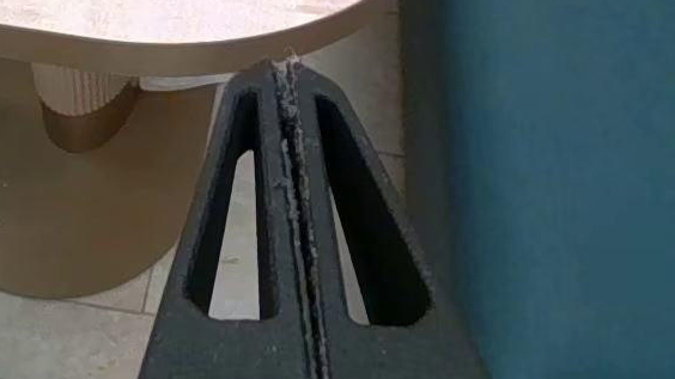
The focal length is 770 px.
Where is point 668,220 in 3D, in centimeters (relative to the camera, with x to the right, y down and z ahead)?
(27.3, 2.3, 69.8)

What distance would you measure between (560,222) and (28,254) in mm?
673

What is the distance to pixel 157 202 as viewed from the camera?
107.4cm

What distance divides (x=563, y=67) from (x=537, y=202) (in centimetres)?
16.9

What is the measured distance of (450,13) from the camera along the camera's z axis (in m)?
0.832

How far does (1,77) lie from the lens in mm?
1139

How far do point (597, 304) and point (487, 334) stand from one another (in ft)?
0.287

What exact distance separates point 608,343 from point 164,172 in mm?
673

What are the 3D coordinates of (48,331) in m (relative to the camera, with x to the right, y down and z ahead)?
(-0.363, 0.180, 0.940)

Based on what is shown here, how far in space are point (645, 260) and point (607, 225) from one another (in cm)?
3.8

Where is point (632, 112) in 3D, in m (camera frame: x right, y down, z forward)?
(0.270, -0.074, 0.762)

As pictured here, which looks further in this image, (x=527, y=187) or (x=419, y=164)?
(x=419, y=164)

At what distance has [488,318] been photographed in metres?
0.636

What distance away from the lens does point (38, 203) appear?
3.388ft

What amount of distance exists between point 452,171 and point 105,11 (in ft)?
1.589

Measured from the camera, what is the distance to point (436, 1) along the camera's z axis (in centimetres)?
87.7

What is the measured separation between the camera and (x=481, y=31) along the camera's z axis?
798 millimetres

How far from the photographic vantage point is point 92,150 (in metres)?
1.098

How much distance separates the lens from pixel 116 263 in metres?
1.009
